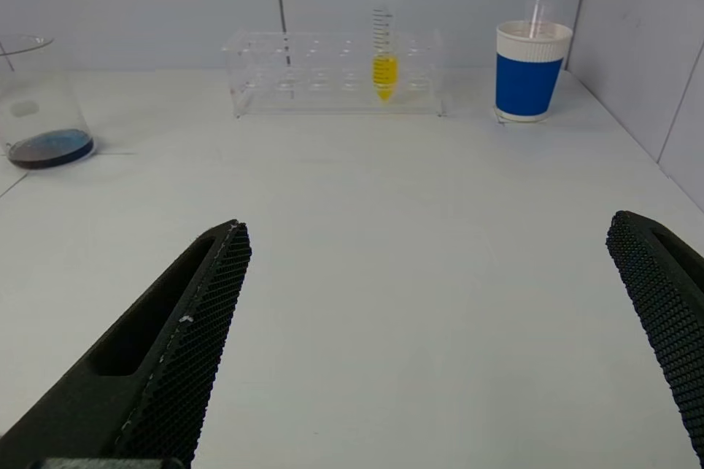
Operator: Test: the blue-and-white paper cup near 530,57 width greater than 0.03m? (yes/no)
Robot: Yes
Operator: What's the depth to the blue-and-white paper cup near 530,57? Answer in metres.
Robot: 0.471m
